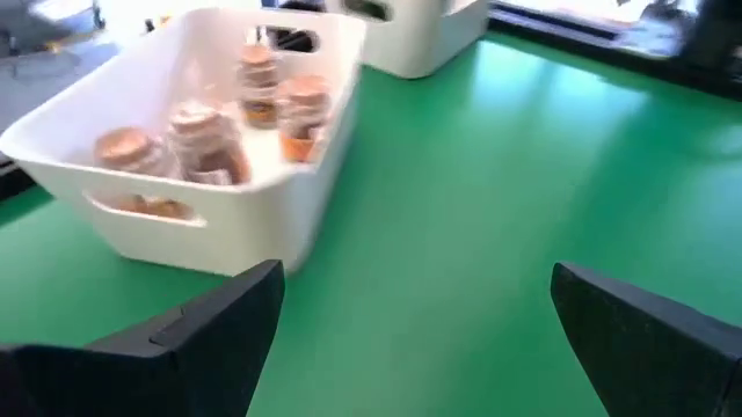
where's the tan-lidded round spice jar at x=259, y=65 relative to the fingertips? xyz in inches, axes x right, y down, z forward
(-4.0, -5.4, 7.4)
